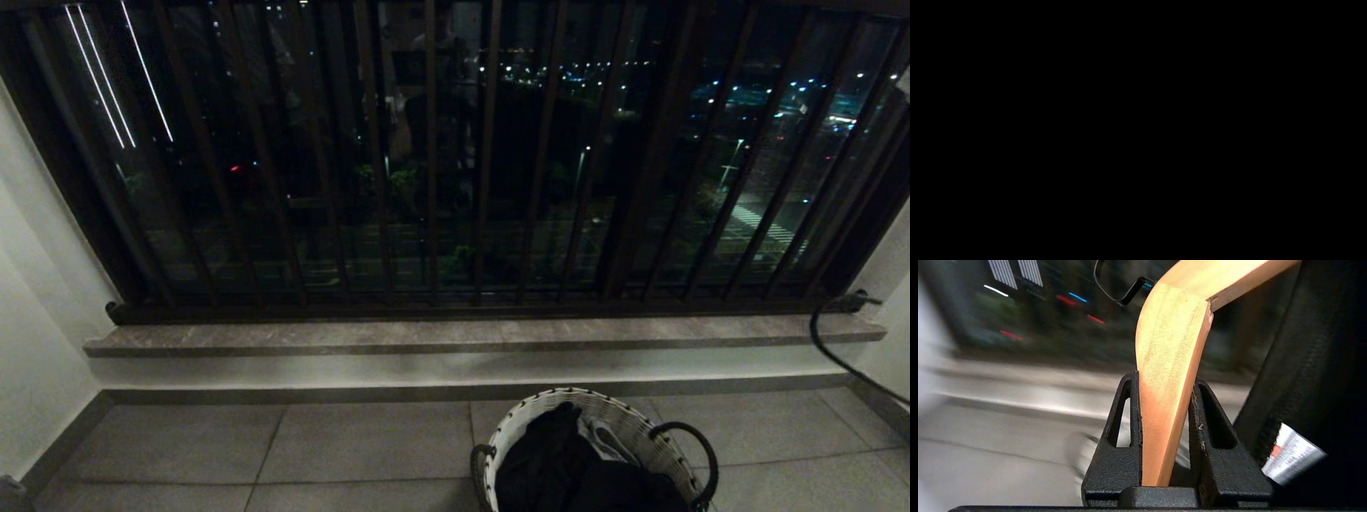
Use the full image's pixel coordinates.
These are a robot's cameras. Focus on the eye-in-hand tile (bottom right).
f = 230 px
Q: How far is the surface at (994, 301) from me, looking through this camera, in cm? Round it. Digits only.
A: 101
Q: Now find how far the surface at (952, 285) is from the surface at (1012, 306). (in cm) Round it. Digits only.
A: 31
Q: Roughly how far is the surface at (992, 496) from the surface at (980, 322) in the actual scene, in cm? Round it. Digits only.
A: 82
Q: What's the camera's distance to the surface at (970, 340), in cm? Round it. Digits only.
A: 120
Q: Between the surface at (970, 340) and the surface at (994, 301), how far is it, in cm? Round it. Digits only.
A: 34
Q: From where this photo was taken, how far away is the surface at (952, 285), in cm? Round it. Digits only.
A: 104
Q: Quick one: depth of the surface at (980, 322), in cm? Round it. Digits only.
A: 112
